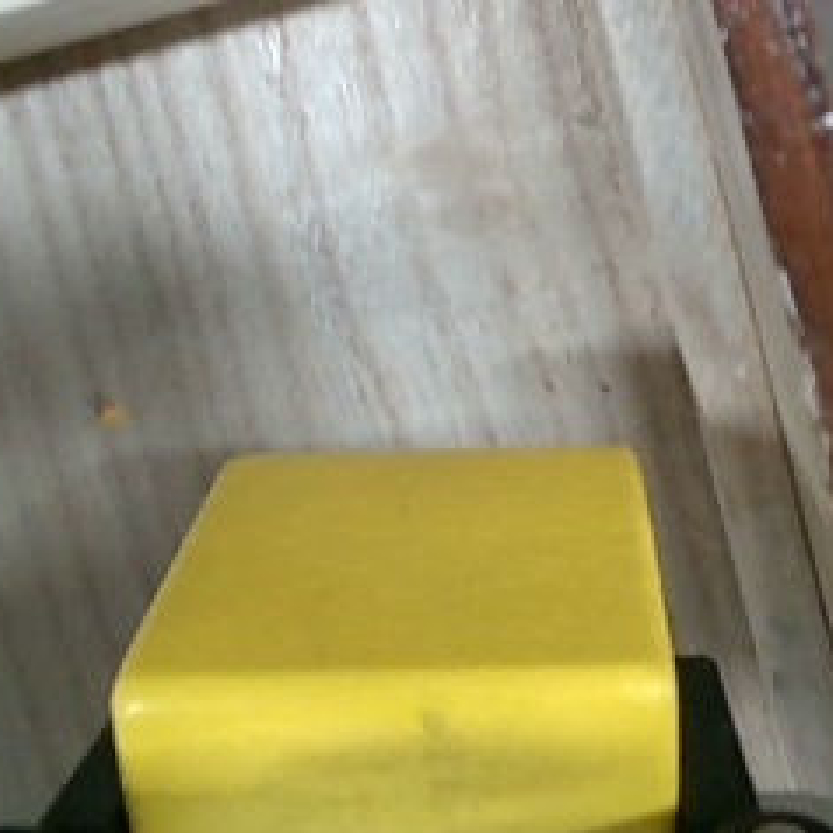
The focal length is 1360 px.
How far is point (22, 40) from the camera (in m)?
0.19
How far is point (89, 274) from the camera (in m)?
0.21
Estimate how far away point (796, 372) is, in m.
0.15
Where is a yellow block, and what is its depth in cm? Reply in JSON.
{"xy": [393, 705], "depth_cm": 12.1}
